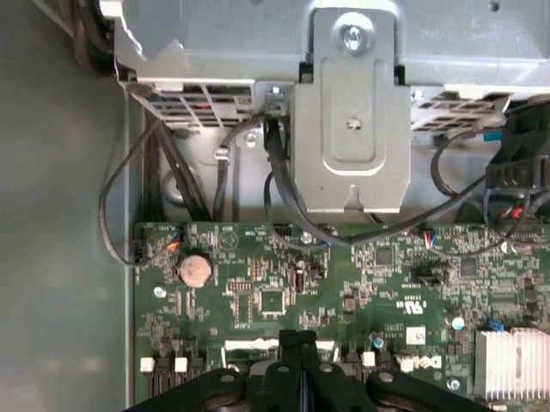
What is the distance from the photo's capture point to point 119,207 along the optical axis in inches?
7.83

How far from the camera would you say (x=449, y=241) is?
226 millimetres

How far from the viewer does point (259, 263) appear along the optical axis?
0.221 metres

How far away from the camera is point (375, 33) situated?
0.458ft

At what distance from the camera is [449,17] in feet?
0.463

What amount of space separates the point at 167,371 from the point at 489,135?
0.247m

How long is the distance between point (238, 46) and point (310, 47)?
0.030 m

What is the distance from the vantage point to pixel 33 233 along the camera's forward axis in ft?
0.411

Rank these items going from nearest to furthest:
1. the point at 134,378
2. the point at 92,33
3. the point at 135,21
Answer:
the point at 135,21, the point at 92,33, the point at 134,378

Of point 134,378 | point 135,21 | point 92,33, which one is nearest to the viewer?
point 135,21

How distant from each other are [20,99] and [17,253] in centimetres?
5.4

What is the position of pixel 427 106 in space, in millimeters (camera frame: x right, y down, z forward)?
(80, -53, 175)

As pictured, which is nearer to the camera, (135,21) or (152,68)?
(135,21)

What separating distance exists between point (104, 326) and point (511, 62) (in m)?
0.234

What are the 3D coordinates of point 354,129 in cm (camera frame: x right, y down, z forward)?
(3.3, -3.3, 14.0)

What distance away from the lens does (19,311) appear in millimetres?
117

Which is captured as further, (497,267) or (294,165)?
(497,267)

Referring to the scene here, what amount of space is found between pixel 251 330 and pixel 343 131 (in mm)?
144

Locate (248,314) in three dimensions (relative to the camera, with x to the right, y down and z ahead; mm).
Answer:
(-16, 68, 221)

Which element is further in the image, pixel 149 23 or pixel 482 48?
pixel 482 48

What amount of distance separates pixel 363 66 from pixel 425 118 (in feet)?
0.247

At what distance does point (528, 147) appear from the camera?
0.158 m

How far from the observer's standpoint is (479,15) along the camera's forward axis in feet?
0.465
